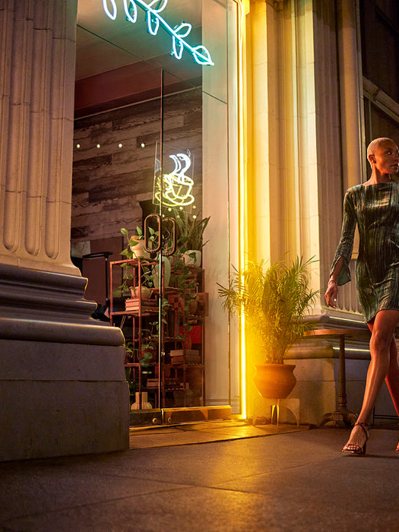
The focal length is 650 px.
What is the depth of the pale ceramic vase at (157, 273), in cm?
632.4
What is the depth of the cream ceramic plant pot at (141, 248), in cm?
672.3
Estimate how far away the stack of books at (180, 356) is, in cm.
625.0
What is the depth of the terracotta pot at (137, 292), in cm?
667.6
